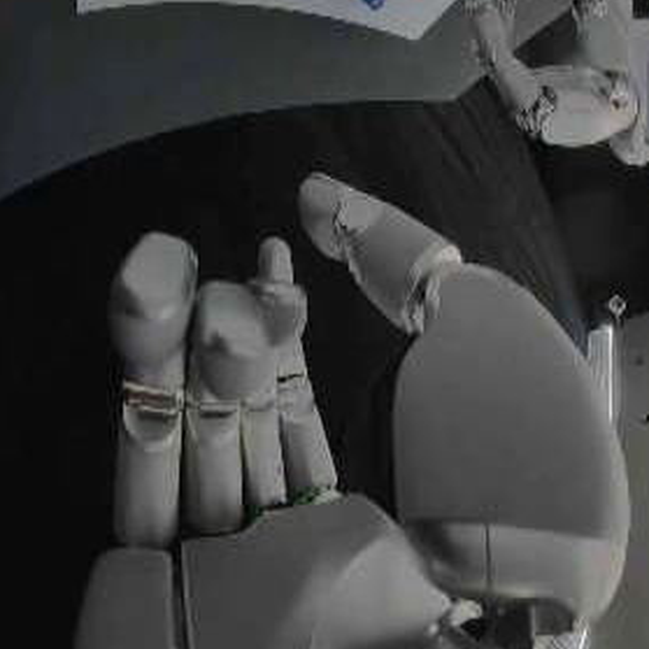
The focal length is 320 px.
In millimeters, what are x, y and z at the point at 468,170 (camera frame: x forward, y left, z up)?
(1644, -847, 727)

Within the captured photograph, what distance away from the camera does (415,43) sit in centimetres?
36.7

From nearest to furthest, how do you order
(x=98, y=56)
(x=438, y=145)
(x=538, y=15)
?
(x=98, y=56) < (x=538, y=15) < (x=438, y=145)

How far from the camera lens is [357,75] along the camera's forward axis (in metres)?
0.38

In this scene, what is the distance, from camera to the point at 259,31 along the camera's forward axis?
0.22 meters

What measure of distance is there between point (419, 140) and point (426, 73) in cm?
97.3

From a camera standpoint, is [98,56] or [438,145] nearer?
[98,56]

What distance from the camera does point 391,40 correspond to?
13.24 inches

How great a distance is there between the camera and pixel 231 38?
0.685 ft

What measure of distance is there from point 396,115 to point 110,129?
1335 millimetres

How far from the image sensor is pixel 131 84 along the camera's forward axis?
18.6 cm

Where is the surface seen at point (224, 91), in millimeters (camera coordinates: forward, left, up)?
(264, 99, 180)

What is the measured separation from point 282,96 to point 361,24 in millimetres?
114

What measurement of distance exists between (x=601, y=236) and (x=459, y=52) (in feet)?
13.43

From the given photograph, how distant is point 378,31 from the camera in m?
0.30

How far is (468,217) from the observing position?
5.126ft

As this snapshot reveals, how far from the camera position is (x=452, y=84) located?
2.026ft

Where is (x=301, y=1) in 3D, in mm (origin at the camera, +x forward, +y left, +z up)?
(206, 22, 214)

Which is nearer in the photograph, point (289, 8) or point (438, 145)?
point (289, 8)

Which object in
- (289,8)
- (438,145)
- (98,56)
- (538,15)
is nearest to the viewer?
(98,56)

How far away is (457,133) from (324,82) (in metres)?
1.62

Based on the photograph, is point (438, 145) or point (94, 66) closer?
point (94, 66)

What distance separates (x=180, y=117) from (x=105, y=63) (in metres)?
0.10
